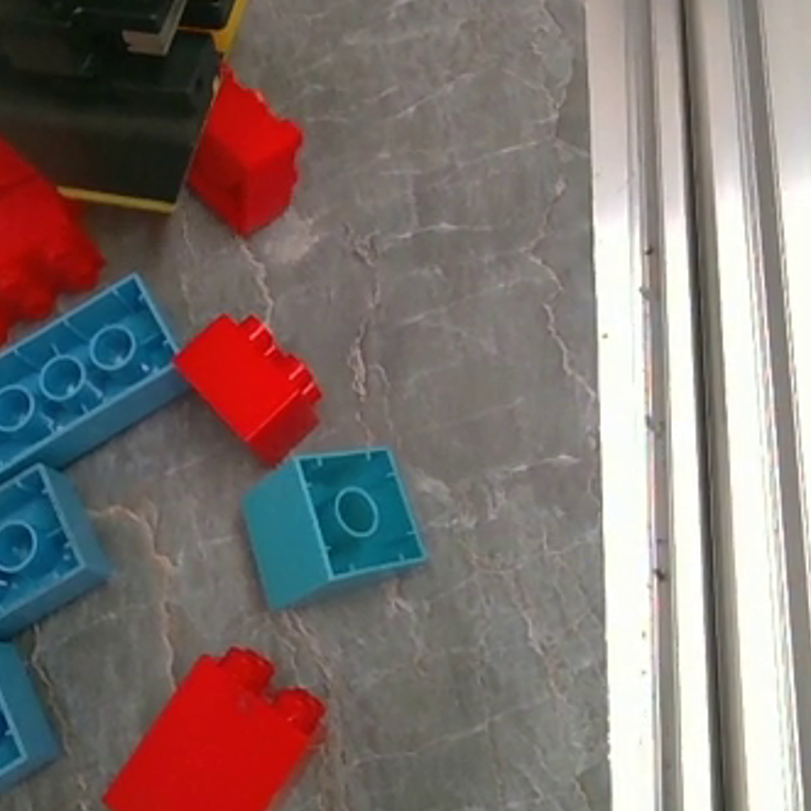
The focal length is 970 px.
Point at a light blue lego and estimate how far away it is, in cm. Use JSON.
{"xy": [331, 523], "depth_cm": 23.9}
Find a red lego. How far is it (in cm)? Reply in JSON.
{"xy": [229, 743], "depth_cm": 21.6}
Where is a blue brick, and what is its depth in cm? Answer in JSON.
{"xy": [91, 371], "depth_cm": 26.8}
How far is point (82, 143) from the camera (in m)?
0.246
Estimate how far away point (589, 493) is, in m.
0.256
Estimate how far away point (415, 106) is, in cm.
30.9
